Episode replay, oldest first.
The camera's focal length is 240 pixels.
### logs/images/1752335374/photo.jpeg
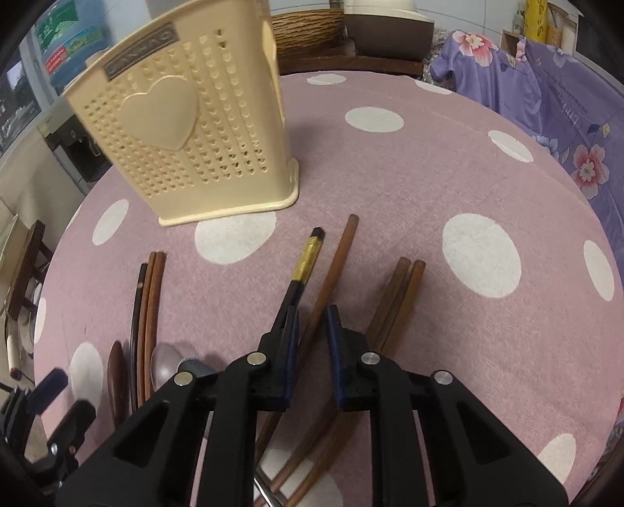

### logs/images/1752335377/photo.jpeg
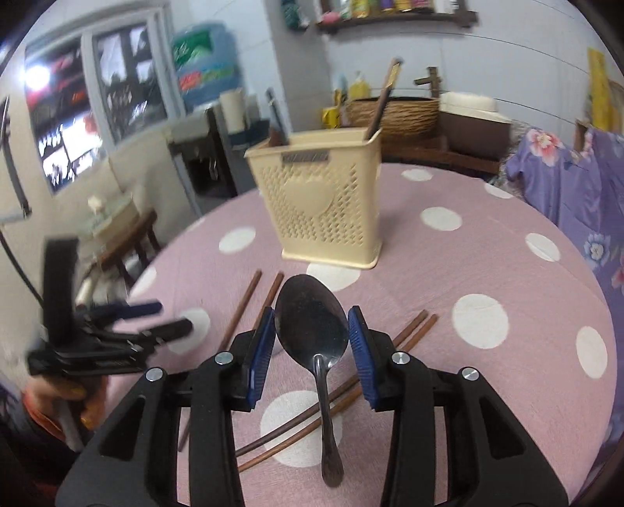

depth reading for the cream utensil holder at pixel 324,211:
10.1 in
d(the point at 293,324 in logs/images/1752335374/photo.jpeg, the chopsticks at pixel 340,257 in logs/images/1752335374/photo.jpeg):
2.3 in
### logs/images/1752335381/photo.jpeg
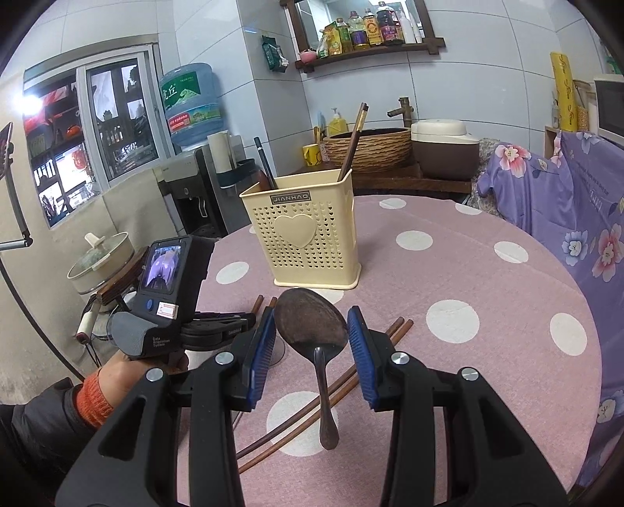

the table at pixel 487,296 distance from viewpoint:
9.8 in
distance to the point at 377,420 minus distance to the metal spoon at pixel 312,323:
2.1 in
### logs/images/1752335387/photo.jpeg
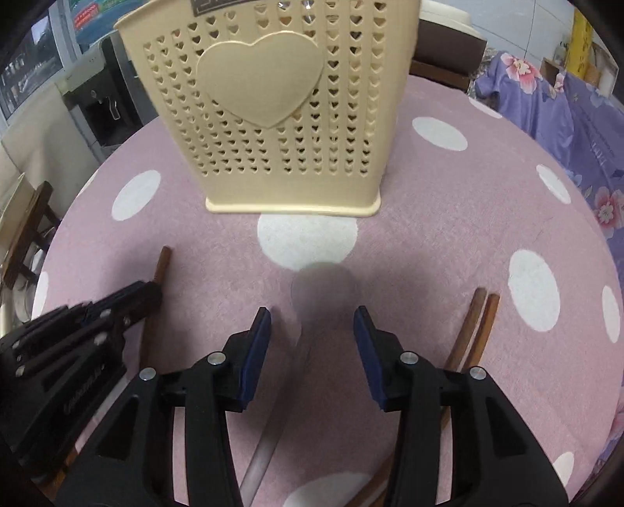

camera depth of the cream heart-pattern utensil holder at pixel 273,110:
3.8 in
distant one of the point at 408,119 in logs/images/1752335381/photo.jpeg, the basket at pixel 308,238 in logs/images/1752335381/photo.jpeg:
The point at 408,119 in logs/images/1752335381/photo.jpeg
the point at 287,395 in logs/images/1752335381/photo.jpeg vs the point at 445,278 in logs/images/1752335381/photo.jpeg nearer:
The point at 287,395 in logs/images/1752335381/photo.jpeg
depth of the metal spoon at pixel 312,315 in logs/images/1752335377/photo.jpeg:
4.7 in
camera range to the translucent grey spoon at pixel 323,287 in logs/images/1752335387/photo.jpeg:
5.4 in
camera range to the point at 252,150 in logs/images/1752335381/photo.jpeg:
39.9 in
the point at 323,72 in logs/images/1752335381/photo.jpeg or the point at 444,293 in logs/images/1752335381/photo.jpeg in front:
The point at 444,293 in logs/images/1752335381/photo.jpeg
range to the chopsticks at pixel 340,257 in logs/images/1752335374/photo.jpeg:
5.8 in
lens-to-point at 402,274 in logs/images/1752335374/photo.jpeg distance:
5.2 in
